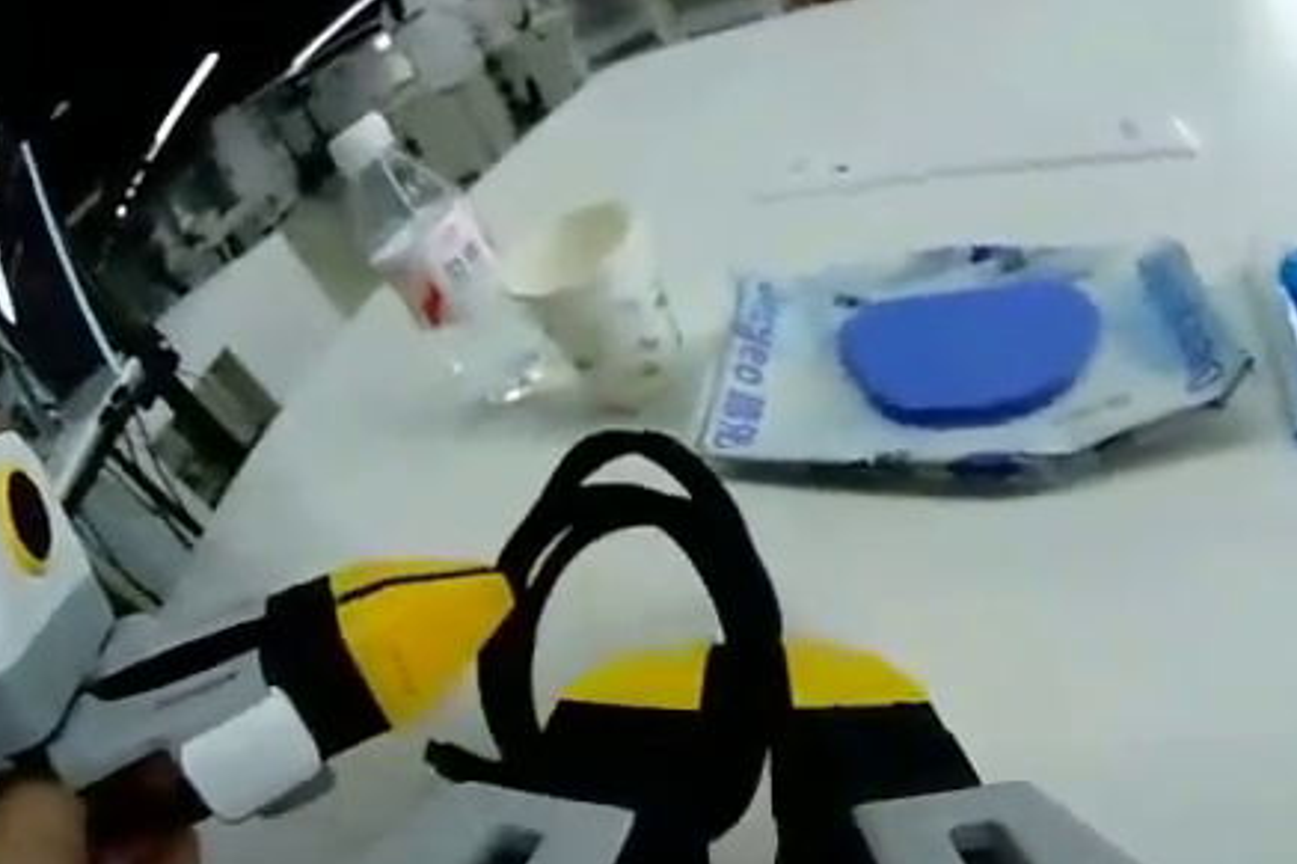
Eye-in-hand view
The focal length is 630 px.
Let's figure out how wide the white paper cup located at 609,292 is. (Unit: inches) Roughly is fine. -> 2 inches.
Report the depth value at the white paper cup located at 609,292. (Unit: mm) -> 253 millimeters.
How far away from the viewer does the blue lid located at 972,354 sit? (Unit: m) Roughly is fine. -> 0.23 meters.
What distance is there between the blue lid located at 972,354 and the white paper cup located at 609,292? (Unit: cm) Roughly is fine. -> 15 centimeters.
